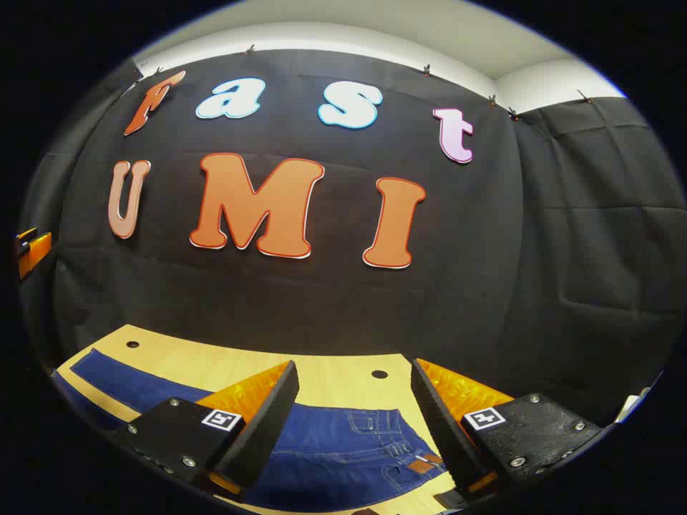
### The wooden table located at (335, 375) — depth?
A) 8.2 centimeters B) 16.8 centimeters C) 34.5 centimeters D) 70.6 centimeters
D

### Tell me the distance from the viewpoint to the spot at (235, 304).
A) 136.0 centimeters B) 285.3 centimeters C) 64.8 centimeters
C

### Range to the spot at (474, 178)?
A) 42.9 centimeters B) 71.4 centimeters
B

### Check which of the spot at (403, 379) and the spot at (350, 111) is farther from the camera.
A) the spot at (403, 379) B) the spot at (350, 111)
A

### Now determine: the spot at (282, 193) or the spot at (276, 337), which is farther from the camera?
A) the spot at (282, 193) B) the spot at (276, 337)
B

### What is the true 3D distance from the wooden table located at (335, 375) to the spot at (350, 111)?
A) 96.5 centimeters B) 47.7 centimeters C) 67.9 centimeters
A

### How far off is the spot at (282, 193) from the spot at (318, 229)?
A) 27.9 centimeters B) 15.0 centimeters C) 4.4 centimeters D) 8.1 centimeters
B

